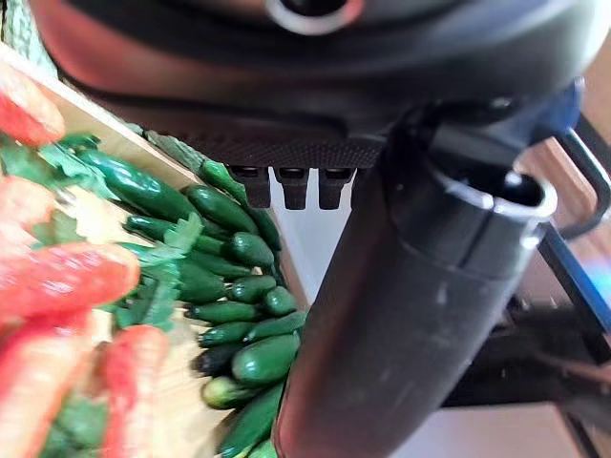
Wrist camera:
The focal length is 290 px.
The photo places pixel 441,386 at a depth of 6.4 cm.
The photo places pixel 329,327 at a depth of 6.9 cm.
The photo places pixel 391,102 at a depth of 4.6 cm.
